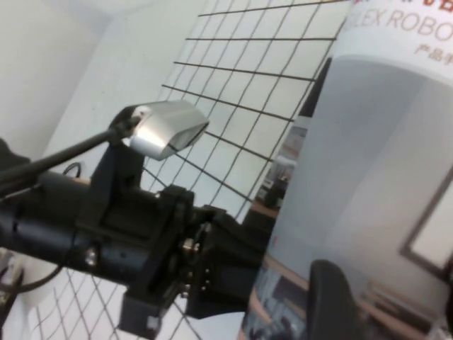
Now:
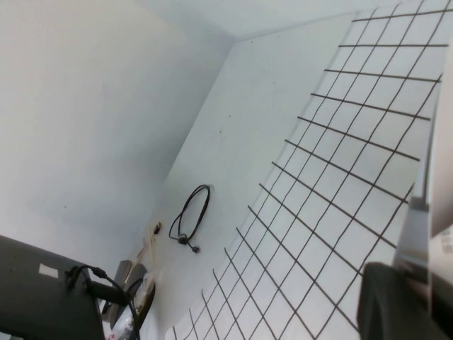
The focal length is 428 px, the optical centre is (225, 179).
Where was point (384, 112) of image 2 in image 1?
[231, 72]
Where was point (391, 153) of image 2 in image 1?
[235, 108]
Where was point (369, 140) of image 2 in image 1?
[219, 98]
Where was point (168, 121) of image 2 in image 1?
[42, 102]
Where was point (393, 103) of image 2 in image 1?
[238, 63]
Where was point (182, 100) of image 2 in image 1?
[57, 80]
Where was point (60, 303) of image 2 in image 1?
out of view
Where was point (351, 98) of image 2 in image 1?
[206, 62]
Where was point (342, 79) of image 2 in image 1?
[200, 46]
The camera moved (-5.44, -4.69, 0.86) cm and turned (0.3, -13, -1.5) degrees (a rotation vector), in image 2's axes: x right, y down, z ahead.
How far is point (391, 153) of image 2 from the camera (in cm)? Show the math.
In image 1: (235, 108)
Lens distortion: small
Corrected for the turn = (235, 108) rotated by (-0.3, 13, 1.5) degrees = (336, 110)
Parallax in x = 336 - 391 = -55 px
Pixels from centre = 336 - 225 = 111 px
Depth = (focal length · move right - pixels from centre · move ahead) / parallax = (428 · (-5.44) - 111 · 0.86) / (-55) = (-2328.32 - 95.46) / (-55) = -2423.78 / (-55) = 44.1 cm
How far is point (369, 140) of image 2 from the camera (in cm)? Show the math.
In image 1: (219, 98)
Lens distortion: small
Corrected for the turn = (219, 98) rotated by (-0.3, 13, 1.5) degrees = (320, 100)
Parallax in x = 320 - 369 = -49 px
Pixels from centre = 320 - 225 = 95 px
Depth = (focal length · move right - pixels from centre · move ahead) / parallax = (428 · (-5.44) - 95 · 0.86) / (-49) = (-2328.32 - 81.7) / (-49) = -2410.02 / (-49) = 49.2 cm
